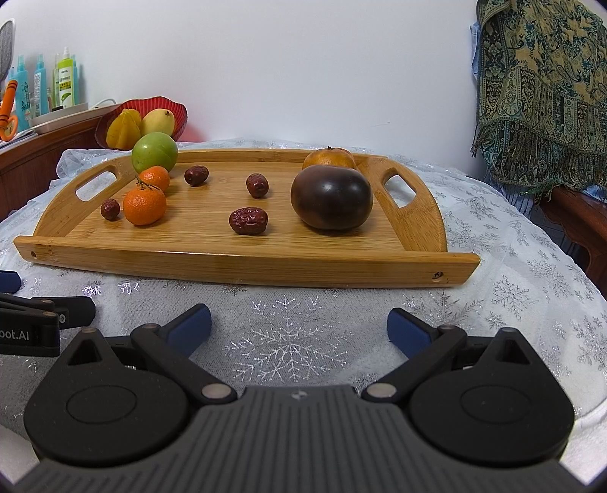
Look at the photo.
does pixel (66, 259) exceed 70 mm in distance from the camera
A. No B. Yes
B. Yes
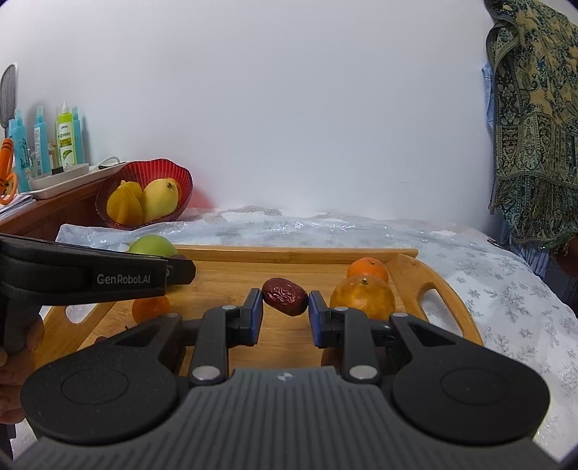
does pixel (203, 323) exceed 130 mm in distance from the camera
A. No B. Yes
A. No
